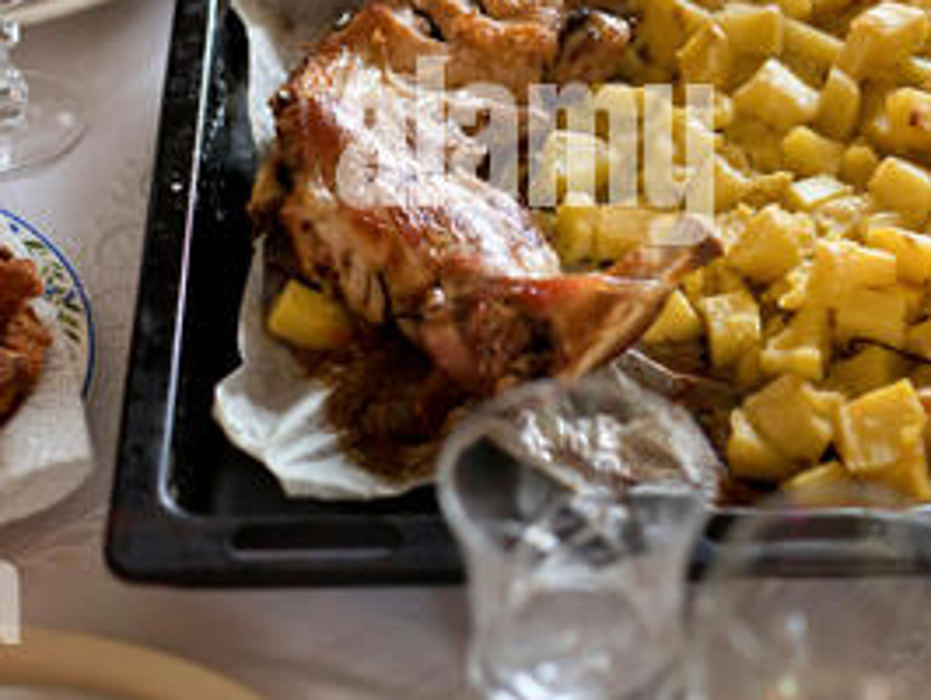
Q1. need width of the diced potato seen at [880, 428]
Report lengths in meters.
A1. 0.028

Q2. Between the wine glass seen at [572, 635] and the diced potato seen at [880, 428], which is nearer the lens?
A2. wine glass

